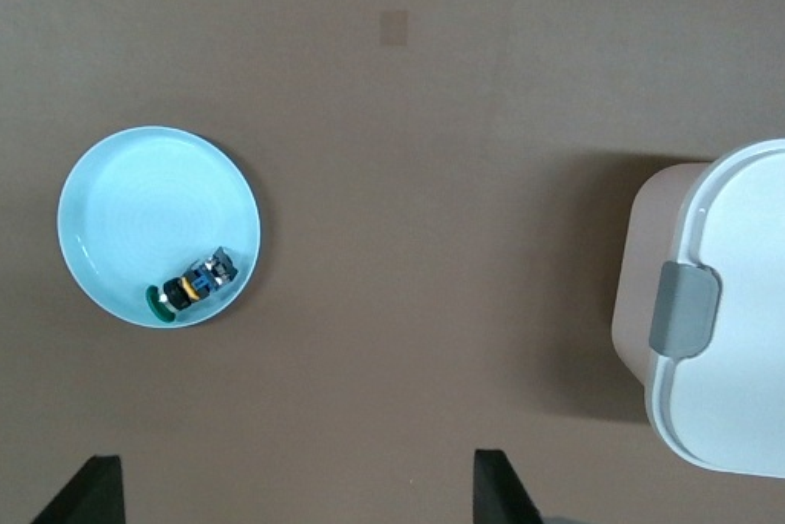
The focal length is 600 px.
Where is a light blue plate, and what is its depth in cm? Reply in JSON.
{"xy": [153, 198], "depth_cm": 54.6}
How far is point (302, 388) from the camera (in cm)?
57.8
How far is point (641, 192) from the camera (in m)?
0.508
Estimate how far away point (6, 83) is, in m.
0.532
